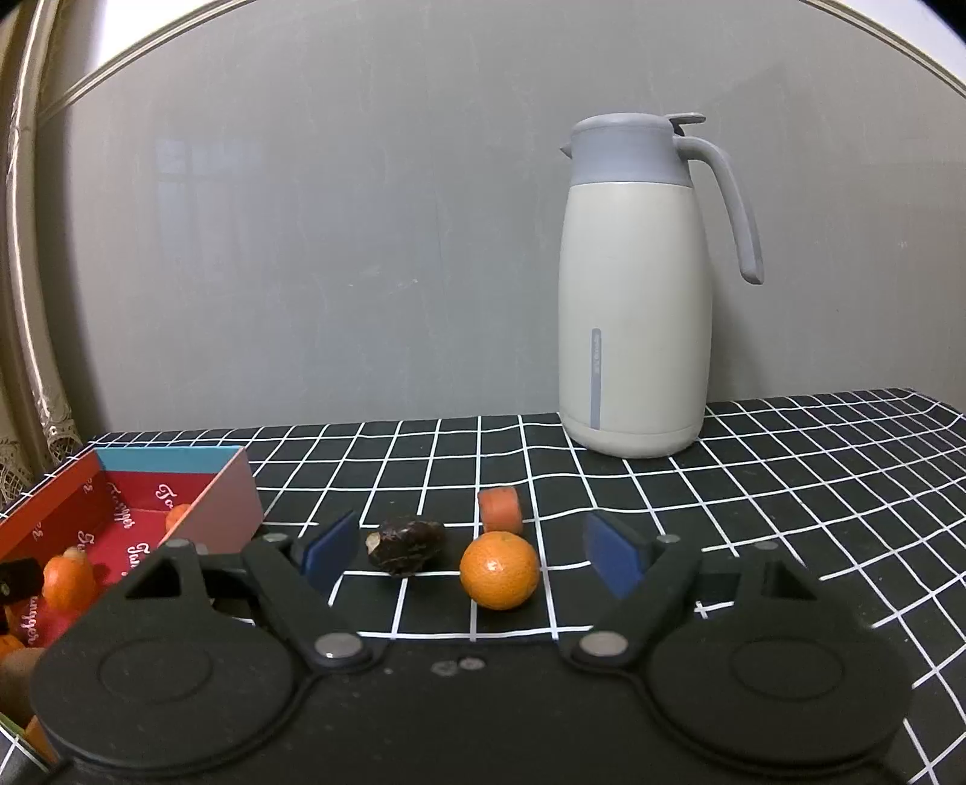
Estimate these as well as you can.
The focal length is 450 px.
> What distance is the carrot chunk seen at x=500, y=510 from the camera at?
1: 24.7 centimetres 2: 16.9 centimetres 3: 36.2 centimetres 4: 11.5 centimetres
1
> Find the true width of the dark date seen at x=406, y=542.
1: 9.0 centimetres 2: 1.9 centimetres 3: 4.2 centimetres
3
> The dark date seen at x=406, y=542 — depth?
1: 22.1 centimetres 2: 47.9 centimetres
1
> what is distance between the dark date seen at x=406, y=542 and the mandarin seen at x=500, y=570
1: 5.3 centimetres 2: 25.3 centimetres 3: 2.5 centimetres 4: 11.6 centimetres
1
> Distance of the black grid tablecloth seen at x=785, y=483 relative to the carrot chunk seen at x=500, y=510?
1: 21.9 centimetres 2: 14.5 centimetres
1
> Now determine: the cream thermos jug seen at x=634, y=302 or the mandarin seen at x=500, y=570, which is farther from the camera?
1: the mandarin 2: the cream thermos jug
2
